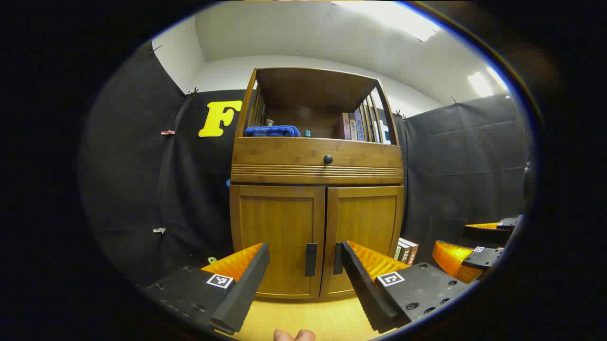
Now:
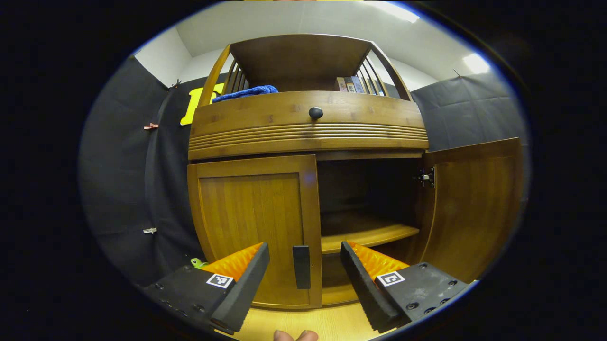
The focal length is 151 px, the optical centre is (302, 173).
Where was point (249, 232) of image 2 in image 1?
[276, 237]
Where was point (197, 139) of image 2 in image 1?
[240, 166]
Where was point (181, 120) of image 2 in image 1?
[200, 131]
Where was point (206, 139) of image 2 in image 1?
[247, 168]
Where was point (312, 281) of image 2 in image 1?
[315, 271]
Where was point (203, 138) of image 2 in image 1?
[245, 166]
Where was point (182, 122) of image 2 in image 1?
[200, 133]
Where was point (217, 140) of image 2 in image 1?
[256, 170]
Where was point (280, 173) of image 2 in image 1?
[302, 197]
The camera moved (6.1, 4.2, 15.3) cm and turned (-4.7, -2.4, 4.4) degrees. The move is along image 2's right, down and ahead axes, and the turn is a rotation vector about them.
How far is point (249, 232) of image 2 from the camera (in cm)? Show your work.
Same point in image 1: (276, 237)
Lens distortion: too large to triangulate
Depth: about 27.1 cm
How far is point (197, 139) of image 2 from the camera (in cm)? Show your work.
Same point in image 1: (240, 166)
Lens distortion: too large to triangulate
Depth: about 26.7 cm
